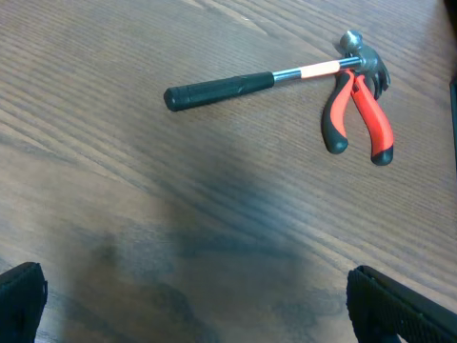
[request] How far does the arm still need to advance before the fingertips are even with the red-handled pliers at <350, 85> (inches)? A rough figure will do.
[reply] 7 inches.
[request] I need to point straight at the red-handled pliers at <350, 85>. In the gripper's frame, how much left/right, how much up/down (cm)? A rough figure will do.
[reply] Move 12 centimeters to the right and 3 centimeters up.
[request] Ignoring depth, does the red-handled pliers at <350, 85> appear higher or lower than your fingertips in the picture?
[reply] The red-handled pliers at <350, 85> is higher in the picture.
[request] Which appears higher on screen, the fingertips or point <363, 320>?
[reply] The fingertips are higher in the frame.
